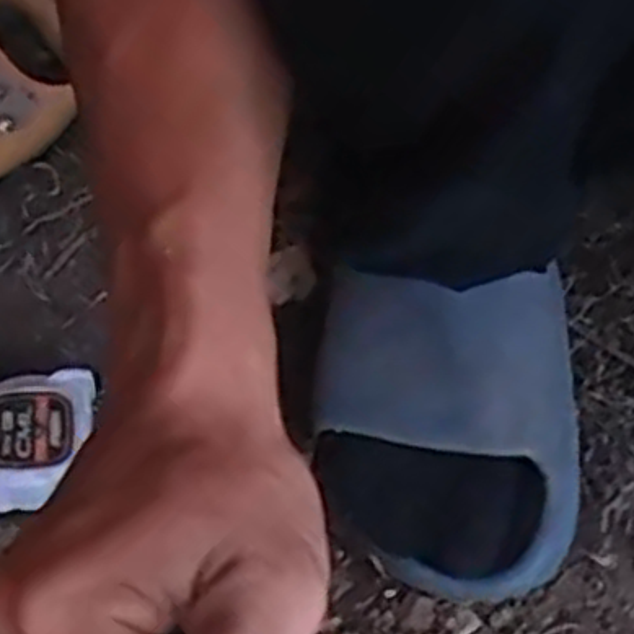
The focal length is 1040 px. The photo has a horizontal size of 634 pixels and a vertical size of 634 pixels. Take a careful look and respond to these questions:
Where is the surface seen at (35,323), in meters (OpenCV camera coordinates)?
(-0.153, 0.003, 0.553)

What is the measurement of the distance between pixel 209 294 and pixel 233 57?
0.074 meters

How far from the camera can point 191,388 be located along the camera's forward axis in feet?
0.877

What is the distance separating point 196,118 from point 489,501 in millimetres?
244

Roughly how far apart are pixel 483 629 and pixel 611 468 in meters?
0.114

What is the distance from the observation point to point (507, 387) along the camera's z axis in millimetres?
485

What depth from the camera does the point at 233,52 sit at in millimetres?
305

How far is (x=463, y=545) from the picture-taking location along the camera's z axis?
459 millimetres

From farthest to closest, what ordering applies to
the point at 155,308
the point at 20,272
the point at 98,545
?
the point at 20,272, the point at 155,308, the point at 98,545

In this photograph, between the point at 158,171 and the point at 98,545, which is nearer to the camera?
the point at 98,545

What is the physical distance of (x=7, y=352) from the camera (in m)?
0.534

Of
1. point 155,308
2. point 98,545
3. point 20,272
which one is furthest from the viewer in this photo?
point 20,272

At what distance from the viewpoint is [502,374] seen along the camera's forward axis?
0.485m

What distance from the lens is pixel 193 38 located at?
0.303 m

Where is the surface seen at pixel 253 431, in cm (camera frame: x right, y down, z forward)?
(-1.7, 2.9, 26.6)

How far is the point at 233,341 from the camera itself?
0.277 m

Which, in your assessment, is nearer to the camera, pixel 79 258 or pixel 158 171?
pixel 158 171

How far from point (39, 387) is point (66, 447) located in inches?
1.39

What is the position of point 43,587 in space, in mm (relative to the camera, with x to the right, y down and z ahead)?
(-61, 61, 225)

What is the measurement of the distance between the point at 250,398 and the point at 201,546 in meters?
0.053

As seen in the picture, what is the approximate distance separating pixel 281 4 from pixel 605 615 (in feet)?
1.045

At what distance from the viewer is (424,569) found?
462 mm
